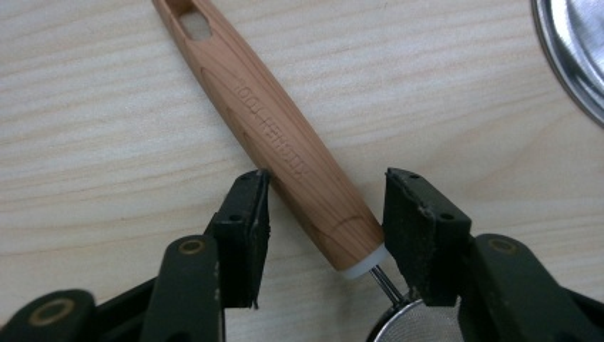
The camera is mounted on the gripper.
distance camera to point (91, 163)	0.130 meters.
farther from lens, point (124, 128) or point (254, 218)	Point (124, 128).
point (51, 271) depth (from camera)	0.134 meters.
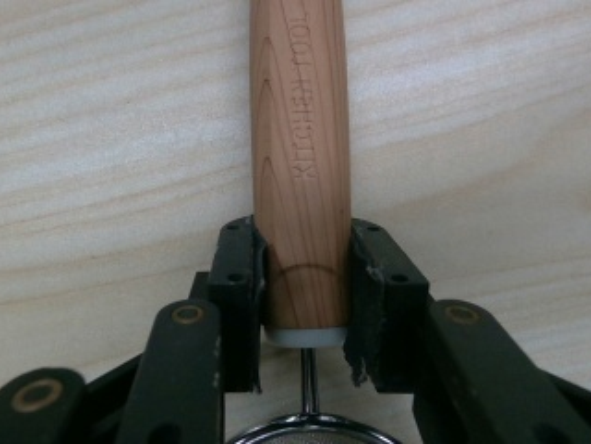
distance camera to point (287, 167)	0.086 meters.
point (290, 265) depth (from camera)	0.087 meters.
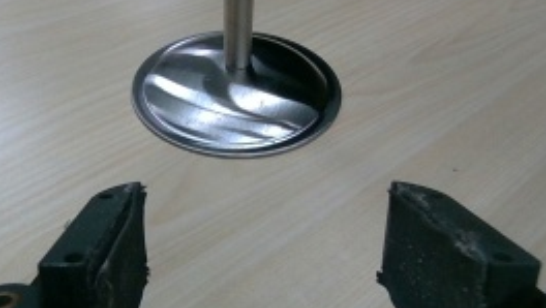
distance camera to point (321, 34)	0.393 meters.
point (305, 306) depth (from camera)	0.211 meters.
